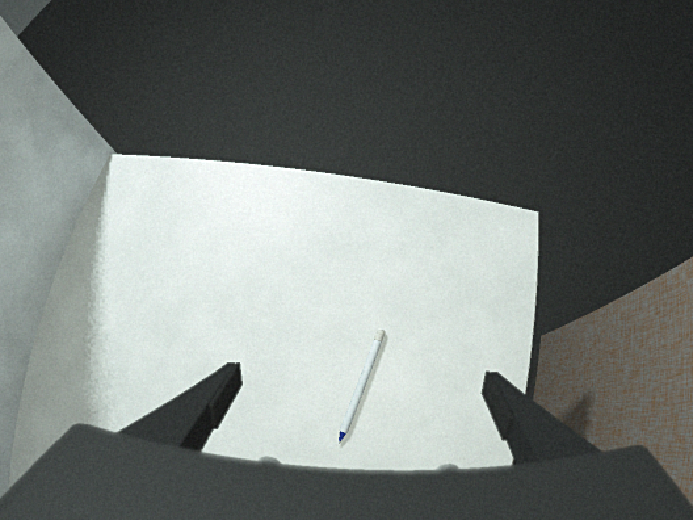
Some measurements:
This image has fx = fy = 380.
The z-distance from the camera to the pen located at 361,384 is 0.392 m.
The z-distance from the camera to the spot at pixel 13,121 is 0.351 m.
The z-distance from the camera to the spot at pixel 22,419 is 0.403 m.
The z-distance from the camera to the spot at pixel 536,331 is 1.094 m.
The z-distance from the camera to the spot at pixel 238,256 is 0.470 m.
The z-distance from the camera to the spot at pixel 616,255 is 1.158 m.
